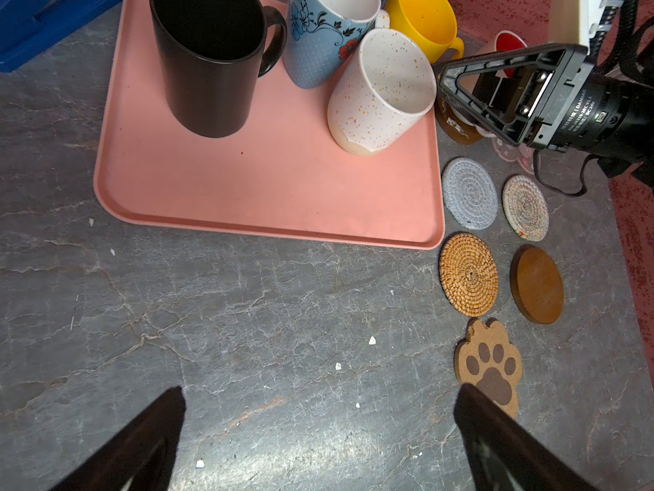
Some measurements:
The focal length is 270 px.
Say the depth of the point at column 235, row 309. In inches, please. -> about 10.4 in
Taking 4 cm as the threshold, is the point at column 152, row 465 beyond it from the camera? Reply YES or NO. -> YES
